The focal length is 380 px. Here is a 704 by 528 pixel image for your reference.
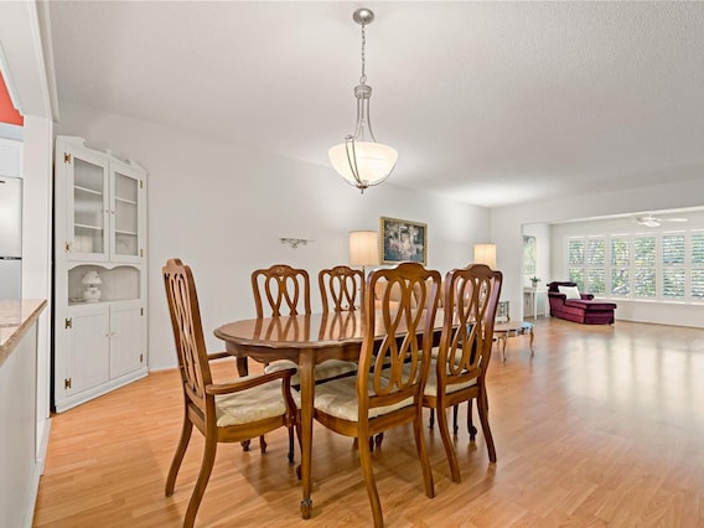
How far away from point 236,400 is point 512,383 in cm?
279

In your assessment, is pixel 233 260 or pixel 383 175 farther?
pixel 233 260

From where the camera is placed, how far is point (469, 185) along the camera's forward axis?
6132 mm

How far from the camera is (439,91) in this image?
295 centimetres

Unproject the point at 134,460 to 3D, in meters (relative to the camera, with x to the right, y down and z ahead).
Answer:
(-1.22, 1.10, 2.12)

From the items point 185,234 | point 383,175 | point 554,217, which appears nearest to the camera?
point 383,175

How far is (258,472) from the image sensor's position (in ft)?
6.56

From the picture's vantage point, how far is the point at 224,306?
14.0 ft

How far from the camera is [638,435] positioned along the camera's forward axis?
2.40 metres

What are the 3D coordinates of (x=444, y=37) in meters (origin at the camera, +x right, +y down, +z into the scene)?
(0.56, -1.38, 2.28)

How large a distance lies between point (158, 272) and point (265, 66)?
226 centimetres

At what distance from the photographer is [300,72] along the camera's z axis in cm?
271

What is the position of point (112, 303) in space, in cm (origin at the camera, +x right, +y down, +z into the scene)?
(-206, 33, 326)

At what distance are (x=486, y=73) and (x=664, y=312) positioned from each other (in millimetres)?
7756

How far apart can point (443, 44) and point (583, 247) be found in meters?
8.44

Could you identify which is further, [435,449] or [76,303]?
[76,303]

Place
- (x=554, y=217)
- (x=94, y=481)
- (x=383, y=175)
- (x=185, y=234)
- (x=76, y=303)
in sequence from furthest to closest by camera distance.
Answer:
(x=554, y=217) > (x=185, y=234) > (x=76, y=303) > (x=383, y=175) > (x=94, y=481)

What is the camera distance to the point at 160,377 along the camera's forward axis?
363cm

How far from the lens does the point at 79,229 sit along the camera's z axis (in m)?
3.05

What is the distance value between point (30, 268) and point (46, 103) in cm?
111

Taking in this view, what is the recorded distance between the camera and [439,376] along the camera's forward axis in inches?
74.4

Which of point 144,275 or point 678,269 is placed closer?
point 144,275

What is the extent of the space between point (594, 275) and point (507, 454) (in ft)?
27.2
